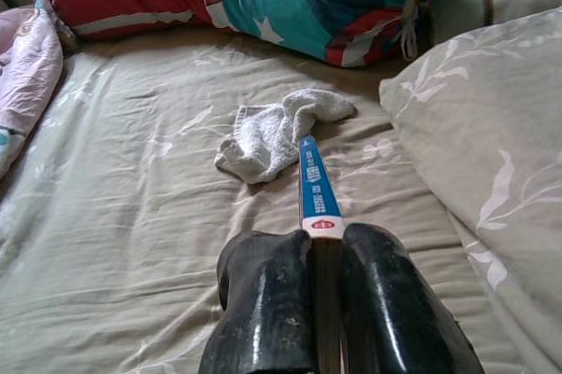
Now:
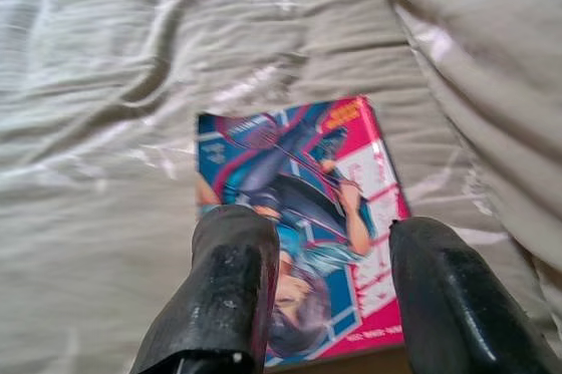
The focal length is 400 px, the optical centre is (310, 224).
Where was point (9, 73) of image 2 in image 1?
[114, 273]
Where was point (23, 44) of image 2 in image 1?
[126, 242]
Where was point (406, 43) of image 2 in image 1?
[461, 245]
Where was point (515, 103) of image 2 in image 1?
out of view
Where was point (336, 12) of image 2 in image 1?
[392, 211]
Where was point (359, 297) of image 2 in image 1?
out of view
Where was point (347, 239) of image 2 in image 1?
out of view
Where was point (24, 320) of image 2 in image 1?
out of view
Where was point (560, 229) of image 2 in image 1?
out of view
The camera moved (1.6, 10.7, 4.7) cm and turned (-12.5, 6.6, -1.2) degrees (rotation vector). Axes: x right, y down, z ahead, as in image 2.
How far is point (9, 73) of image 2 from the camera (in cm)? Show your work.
Same point in image 1: (114, 273)
Lens distortion: small
Without the rotation = (114, 273) rotated by (12.5, -6.6, 1.2) degrees = (53, 181)
Disparity in y = 181 - 73 = 108 px
Pixels from centre = 181 - 224 = -43 px
Depth = (focal length * move down - pixels from centre * move ahead) / disparity = (400 * 10.7 - (-43) * 4.7) / 108 = (4280 - (-202.1)) / 108 = 4482.1 / 108 = 41.5 cm
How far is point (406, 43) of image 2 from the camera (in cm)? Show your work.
Same point in image 1: (461, 245)
Lens distortion: small
Without the rotation = (461, 245) rotated by (12.5, -6.6, 1.2) degrees = (412, 160)
Disparity in y = 160 - 43 = 117 px
Pixels from centre = 160 - 224 = -64 px
Depth = (focal length * move down - pixels from centre * move ahead) / disparity = (400 * 10.7 - (-64) * 4.7) / 117 = (4280 - (-300.8)) / 117 = 4580.8 / 117 = 39.2 cm
